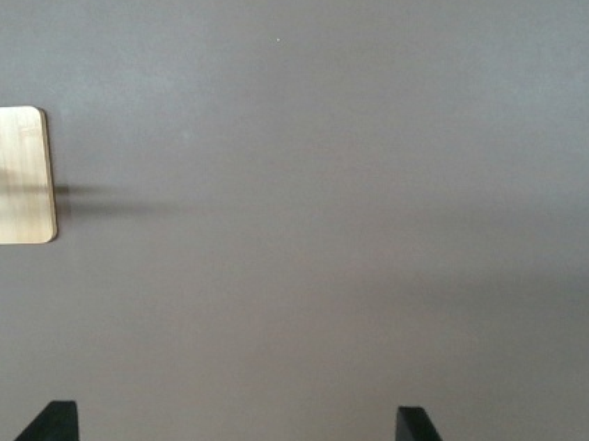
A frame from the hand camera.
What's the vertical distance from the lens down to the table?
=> The lens's height over the table is 63.4 cm.
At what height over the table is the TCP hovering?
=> The tool tip's height over the table is 48.3 cm.
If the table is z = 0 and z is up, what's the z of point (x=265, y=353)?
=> Point (x=265, y=353) is 0.0 cm above the table.
